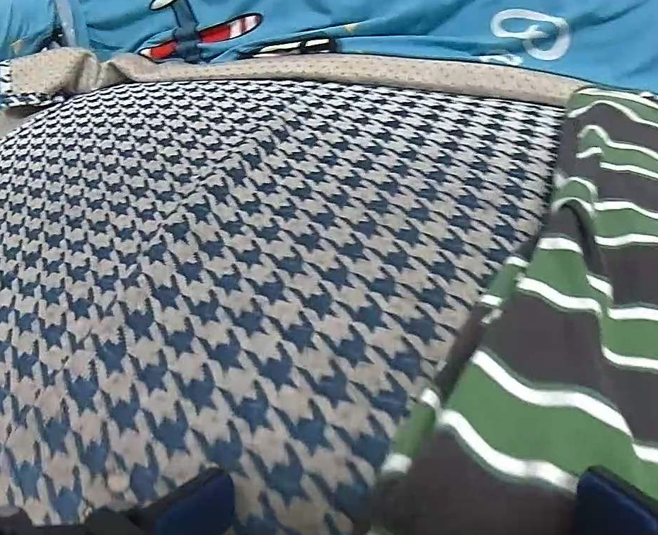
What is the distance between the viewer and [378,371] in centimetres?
20.7

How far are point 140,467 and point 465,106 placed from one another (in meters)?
0.365

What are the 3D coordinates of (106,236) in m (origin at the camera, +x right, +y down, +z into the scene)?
(-0.138, -0.023, 0.309)

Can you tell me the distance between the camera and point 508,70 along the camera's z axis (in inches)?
17.24

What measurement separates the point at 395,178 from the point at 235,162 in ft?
0.349

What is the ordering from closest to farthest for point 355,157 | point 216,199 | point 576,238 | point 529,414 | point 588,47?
point 529,414 < point 576,238 < point 216,199 < point 355,157 < point 588,47

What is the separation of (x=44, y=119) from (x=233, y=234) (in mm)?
364

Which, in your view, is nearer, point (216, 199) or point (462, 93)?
point (216, 199)

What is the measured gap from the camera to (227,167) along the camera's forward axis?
34.3cm

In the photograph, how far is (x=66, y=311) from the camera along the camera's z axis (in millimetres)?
250

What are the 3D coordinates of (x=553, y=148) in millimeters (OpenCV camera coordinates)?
(157, -90, 350)

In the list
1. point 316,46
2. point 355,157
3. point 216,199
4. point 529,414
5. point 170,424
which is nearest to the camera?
point 529,414

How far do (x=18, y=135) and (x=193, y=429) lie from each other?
1.478ft

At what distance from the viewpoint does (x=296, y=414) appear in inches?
7.57

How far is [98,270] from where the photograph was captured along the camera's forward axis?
280 millimetres

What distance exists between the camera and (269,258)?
0.274 metres

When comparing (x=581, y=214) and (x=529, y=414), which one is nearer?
(x=529, y=414)

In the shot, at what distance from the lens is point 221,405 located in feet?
0.644

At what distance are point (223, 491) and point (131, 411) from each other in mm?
88

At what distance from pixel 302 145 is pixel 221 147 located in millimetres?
62

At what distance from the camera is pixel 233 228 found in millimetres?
301

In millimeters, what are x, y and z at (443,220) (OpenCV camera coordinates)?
(63, -27, 292)

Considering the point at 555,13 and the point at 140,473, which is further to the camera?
the point at 555,13
